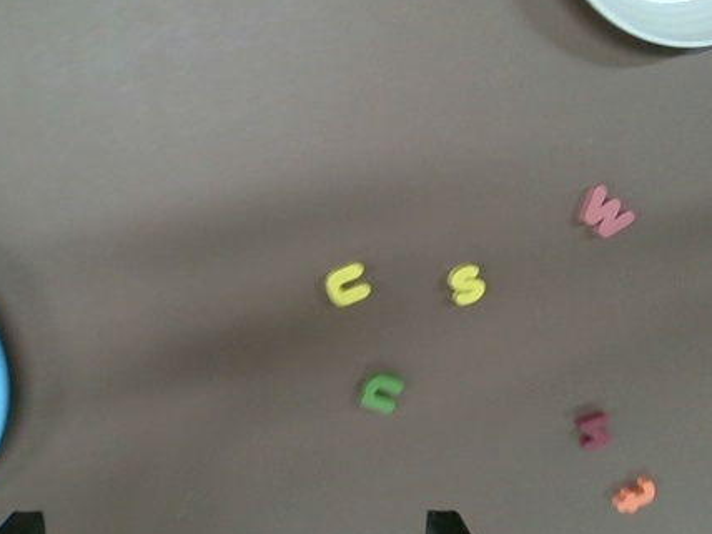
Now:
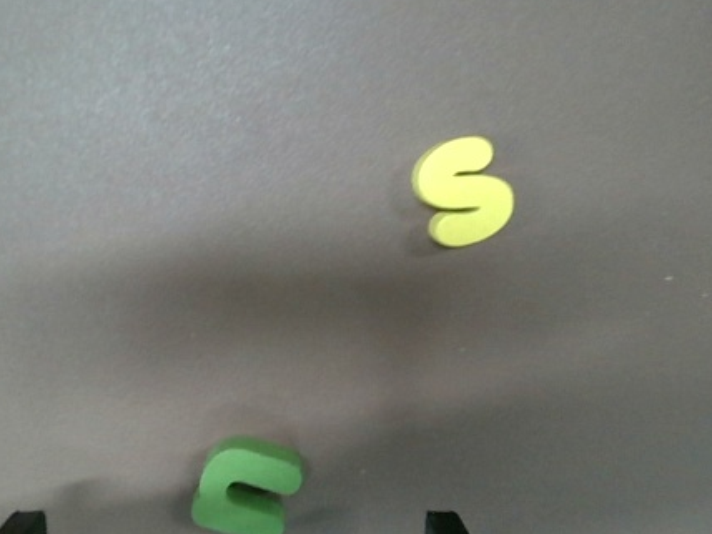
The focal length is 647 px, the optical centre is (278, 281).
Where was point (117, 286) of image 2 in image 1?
[338, 317]
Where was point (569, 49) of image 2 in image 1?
[506, 233]
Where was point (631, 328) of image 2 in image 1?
[523, 332]
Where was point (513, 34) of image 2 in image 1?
[486, 227]
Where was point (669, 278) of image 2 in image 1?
[538, 314]
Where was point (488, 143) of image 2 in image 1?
[476, 269]
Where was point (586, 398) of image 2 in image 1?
[506, 358]
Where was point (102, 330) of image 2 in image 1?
[330, 333]
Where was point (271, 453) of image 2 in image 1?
[391, 379]
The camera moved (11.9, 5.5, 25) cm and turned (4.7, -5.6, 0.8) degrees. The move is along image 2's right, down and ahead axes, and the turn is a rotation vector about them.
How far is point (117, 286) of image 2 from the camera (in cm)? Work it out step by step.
Match in image 1: (338, 317)
Lens distortion: small
Corrected for the turn = (338, 317) rotated by (-4.7, 5.6, -0.8) degrees = (404, 370)
Shift in x = 404 - 117 = 287 px
Pixels from centre = 404 - 278 = 126 px
Depth = (focal length * move right - pixels from centre * move ahead) / shift = (647 * 11.9 - 126 * 25) / 287 = (7699.3 - 3150) / 287 = 4549.3 / 287 = 15.9 cm
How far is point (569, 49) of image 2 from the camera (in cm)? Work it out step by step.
Match in image 1: (506, 233)
Lens distortion: small
Corrected for the turn = (506, 233) rotated by (-4.7, 5.6, -0.8) degrees = (579, 282)
Shift in y = 282 - 49 = 233 px
Pixels from centre = 282 - 281 = 1 px
Depth = (focal length * move down - pixels from centre * move ahead) / shift = (647 * 5.5 - 1 * 25) / 233 = (3558.5 - 25) / 233 = 3533.5 / 233 = 15.2 cm
